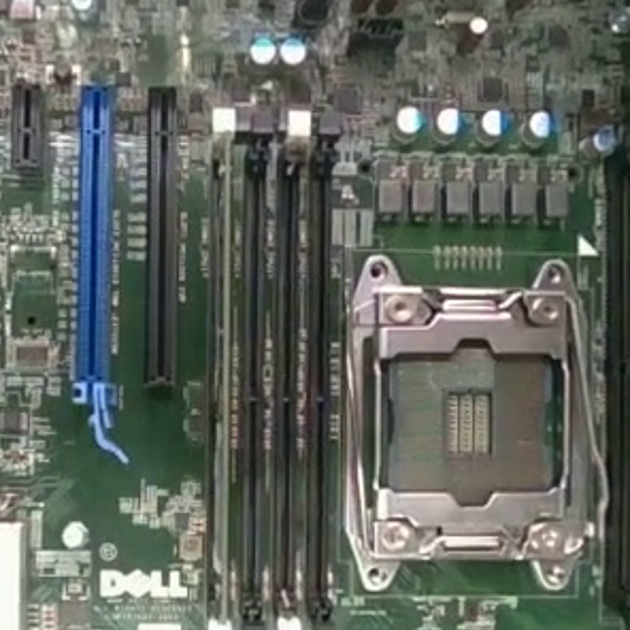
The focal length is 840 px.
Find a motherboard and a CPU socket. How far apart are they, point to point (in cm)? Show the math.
Motherboard: at (282, 286), depth ~ 26.0 cm
CPU socket: at (475, 462), depth ~ 25.9 cm
Difference across the image ~ 8.1 cm
Depth difference = 26.0 - 25.9 = 0.1 cm
Total distance = sqrt(difference across the image**2 + depth difference**2) = sqrt(8.1**2 + 0.1**2) = 8.1 cm
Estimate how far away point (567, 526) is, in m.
0.259
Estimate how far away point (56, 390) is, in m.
0.259
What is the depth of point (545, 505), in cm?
25.8
